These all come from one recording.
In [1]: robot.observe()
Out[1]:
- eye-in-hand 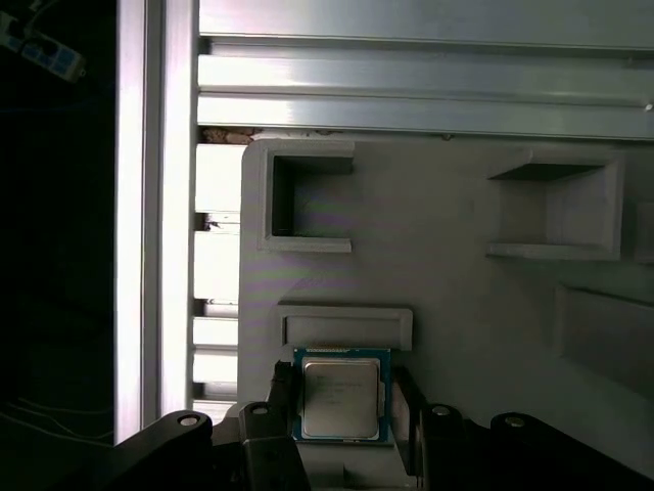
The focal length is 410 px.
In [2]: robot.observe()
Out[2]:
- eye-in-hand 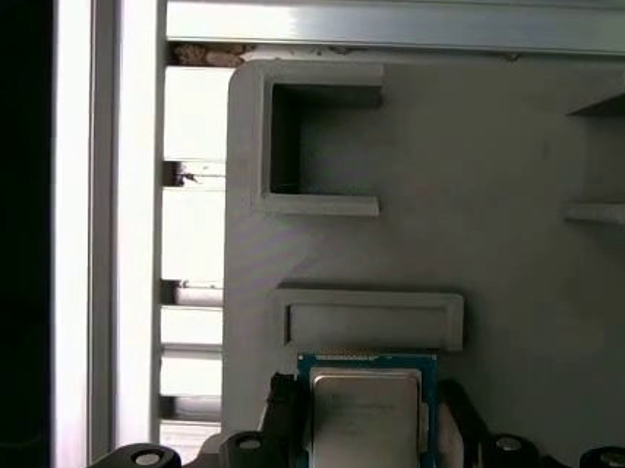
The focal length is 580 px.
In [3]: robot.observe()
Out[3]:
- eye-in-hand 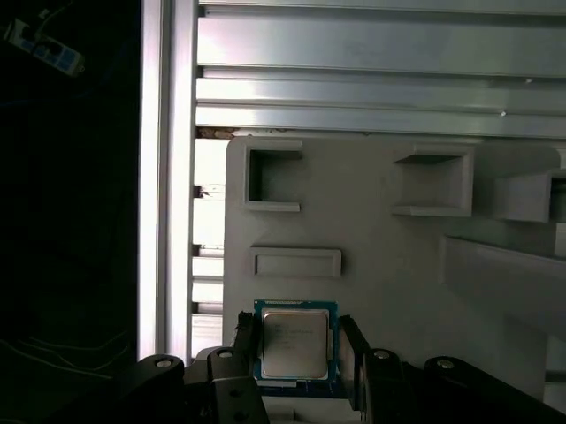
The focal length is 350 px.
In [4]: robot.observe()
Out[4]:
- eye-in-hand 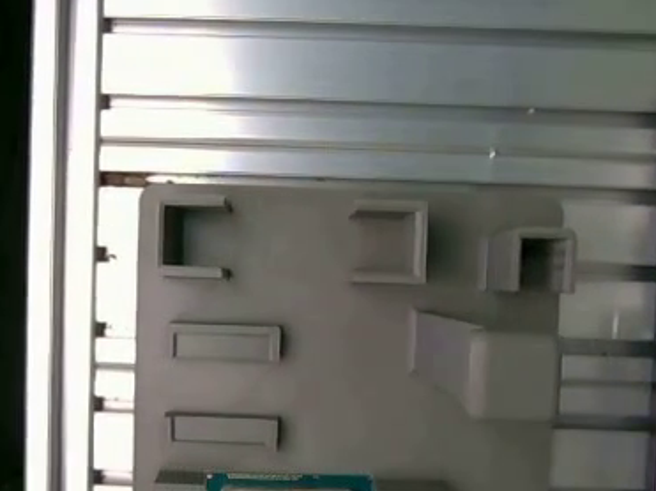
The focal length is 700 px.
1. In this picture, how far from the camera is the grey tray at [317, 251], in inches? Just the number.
14.2
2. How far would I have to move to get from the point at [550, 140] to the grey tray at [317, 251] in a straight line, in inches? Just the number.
5.3
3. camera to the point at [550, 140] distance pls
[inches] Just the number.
15.0
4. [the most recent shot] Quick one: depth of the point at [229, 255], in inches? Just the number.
14.2
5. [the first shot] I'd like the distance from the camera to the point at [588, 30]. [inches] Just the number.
7.0
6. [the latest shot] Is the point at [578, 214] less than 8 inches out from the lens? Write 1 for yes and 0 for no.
0
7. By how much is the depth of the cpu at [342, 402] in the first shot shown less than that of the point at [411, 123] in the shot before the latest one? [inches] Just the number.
3.0
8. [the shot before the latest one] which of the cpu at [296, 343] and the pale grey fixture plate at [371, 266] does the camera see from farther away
pale grey fixture plate
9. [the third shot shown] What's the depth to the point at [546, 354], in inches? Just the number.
9.2
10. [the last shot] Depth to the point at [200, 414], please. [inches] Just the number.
13.8
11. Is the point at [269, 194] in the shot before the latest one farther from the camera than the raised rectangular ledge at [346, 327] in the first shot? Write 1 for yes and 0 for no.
1
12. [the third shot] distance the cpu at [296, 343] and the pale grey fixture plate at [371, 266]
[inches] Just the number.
3.7
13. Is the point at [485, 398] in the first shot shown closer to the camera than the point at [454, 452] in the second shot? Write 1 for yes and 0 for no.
0
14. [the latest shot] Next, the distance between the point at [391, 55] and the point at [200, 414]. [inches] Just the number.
8.3
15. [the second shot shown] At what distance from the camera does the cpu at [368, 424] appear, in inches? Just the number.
6.1
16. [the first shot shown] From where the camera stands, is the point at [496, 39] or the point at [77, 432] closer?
point at [496, 39]
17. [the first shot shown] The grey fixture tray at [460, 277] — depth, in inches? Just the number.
7.0
